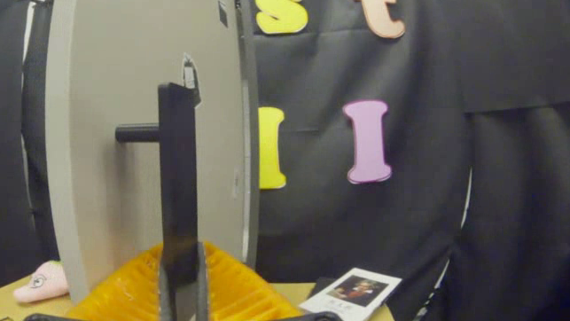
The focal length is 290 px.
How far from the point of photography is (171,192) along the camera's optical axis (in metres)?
0.105

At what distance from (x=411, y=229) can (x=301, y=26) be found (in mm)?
873

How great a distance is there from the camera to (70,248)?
88 millimetres

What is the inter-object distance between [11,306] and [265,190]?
2.771ft

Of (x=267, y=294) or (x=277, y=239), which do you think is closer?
(x=267, y=294)

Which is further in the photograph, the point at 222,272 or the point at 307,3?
the point at 307,3

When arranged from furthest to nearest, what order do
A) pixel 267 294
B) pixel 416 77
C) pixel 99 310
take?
pixel 416 77 > pixel 267 294 > pixel 99 310

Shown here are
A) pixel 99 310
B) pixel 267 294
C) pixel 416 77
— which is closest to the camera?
pixel 99 310

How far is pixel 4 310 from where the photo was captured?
1.067ft

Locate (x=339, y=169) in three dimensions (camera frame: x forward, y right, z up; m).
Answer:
(0.922, 0.179, -0.036)

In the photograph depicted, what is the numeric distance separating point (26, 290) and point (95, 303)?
2.177ft

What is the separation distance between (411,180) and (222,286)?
36.70 inches

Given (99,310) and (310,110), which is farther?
(310,110)

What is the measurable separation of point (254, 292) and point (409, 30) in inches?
40.88

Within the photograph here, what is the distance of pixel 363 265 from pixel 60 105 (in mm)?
1076

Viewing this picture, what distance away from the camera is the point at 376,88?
34.75 inches

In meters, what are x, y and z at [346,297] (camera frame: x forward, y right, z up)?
(0.656, 0.191, -0.392)

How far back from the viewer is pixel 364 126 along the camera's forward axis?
898 mm

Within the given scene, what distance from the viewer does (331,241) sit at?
95.4 centimetres

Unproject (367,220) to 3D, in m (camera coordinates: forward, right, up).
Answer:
(0.941, 0.296, -0.228)

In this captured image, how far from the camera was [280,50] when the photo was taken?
895 millimetres

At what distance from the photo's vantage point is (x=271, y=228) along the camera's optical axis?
94.5 centimetres

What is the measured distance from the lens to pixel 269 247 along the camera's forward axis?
37.47 inches
